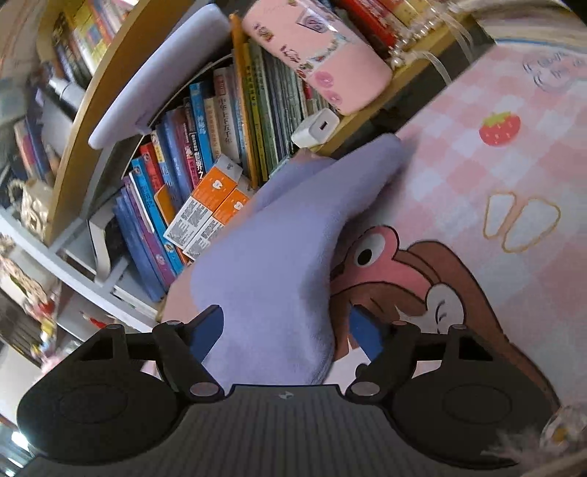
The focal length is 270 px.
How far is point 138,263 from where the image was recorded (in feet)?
1.651

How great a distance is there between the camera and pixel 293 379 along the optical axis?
164 millimetres

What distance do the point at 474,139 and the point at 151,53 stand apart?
419 mm

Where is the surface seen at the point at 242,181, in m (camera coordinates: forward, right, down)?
(0.367, -0.058, -0.088)

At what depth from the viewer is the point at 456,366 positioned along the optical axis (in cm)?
5.7

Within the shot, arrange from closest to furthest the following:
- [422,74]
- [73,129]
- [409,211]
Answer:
[409,211] → [422,74] → [73,129]

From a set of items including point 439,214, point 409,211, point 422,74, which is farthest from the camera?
point 422,74

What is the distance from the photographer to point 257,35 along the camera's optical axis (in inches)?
8.99

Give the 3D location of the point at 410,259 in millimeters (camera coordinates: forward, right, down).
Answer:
(159, 79, 9)

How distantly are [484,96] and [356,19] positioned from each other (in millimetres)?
207

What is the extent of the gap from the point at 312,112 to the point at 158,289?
45.8 cm

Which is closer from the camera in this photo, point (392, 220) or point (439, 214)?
point (439, 214)

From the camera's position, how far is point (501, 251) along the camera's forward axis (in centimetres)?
10.7

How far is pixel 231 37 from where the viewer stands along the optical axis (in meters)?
0.271

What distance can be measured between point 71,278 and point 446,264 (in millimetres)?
579

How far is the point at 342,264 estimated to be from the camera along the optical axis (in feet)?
0.699

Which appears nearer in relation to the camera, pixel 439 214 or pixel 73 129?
pixel 439 214

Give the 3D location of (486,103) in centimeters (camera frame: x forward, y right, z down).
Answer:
(16.2, 17.2, -12.0)

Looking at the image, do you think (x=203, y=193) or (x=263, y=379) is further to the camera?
(x=203, y=193)

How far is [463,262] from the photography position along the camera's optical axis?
0.124 m

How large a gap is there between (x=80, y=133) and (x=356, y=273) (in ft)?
1.305

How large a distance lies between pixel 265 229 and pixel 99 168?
408 mm

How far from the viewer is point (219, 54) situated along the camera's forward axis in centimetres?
29.7
